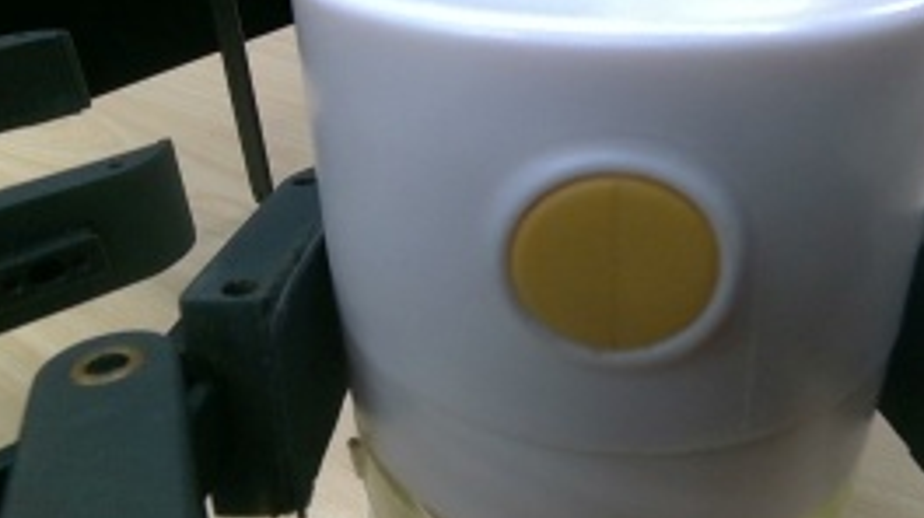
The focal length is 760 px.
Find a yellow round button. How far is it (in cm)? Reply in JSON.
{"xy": [610, 260], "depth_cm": 5.6}
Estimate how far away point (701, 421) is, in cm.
6.3
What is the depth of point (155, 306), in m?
0.266
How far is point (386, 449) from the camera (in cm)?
7.6
